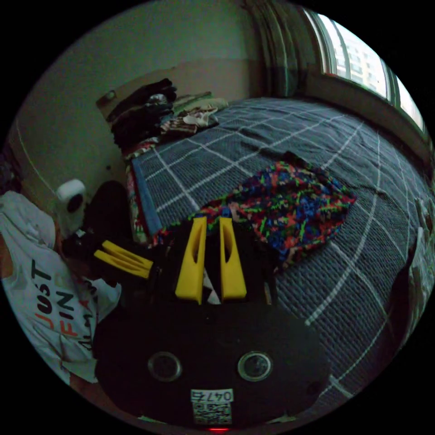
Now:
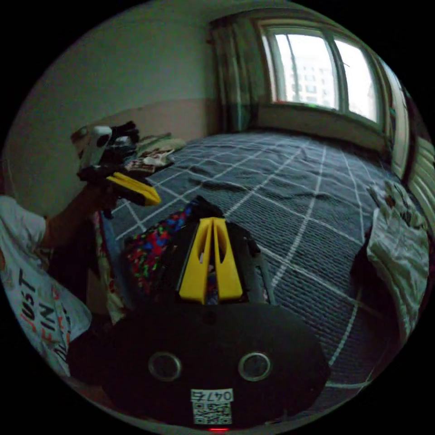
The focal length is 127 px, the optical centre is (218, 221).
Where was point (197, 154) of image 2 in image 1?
[244, 116]
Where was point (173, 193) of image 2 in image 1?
[225, 158]
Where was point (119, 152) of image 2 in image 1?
[154, 111]
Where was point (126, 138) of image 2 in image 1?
[162, 96]
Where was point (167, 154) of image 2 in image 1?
[209, 113]
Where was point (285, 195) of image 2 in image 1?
[352, 183]
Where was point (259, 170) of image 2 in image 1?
[321, 145]
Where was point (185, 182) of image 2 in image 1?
[238, 146]
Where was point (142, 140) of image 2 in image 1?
[179, 99]
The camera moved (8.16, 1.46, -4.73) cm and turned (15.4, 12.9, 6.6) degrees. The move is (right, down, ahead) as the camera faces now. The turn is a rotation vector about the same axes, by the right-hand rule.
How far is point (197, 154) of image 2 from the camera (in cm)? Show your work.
Match in image 1: (244, 116)
Lens distortion: too large to triangulate
Estimated depth ≈ 76.4 cm
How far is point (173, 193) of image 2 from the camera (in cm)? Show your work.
Match in image 1: (225, 158)
Lens distortion: too large to triangulate
Estimated depth ≈ 43.5 cm
